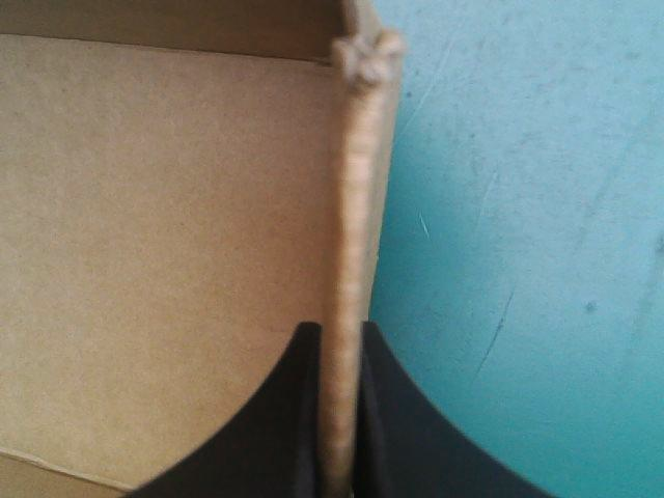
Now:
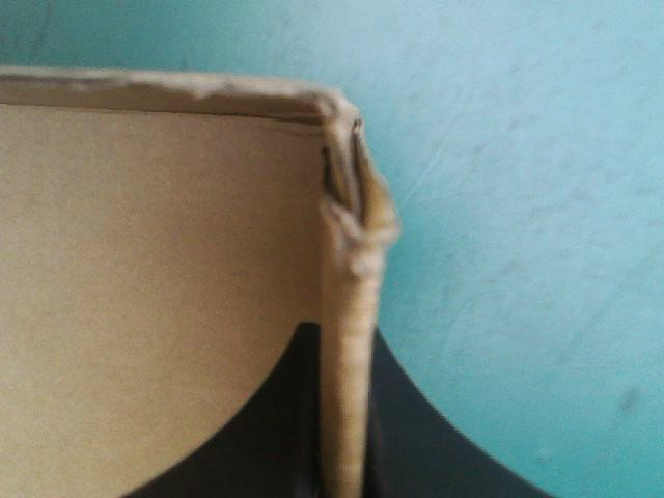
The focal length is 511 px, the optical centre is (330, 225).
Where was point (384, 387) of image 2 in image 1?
on the gripper
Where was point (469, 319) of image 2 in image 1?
[498, 191]
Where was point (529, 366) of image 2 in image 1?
[560, 226]
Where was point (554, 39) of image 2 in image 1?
out of view
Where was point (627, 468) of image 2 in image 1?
out of view
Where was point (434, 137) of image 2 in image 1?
[442, 40]
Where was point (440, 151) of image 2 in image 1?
[449, 51]
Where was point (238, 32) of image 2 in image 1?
out of view
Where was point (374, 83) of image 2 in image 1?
[387, 6]
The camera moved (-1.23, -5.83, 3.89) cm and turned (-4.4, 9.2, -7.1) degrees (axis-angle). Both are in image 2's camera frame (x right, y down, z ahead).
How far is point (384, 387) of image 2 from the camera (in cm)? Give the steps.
In image 1: it moves with the camera, so can't triangulate
Depth by eye ~ 8.9 cm
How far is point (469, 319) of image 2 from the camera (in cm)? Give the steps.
In image 1: (498, 191)
Lens distortion: small
Without the rotation = (498, 191) rotated by (4.4, -9.2, 7.1) degrees = (417, 169)
Shift in y = 169 - 319 = -150 px
Pixels from centre = 169 - 225 = -56 px
Depth = (focal length * move down - pixels from centre * move ahead) / shift = (511 * (-5.83) - (-56) * 3.89) / (-150) = (-2979.13 - (-217.84)) / (-150) = -2761.29 / (-150) = 18.4 cm
